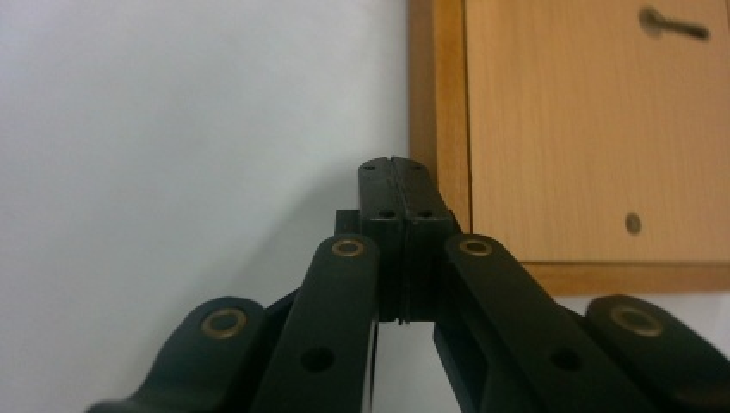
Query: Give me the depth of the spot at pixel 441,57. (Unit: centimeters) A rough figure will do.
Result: 10 centimetres.
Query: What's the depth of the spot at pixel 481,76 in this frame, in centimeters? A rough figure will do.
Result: 10 centimetres.
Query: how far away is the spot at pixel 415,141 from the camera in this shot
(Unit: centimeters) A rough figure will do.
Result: 10 centimetres.
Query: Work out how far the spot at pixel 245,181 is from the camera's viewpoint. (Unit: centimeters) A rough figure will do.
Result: 10 centimetres.
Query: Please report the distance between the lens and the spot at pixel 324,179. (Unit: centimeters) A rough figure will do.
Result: 11 centimetres.
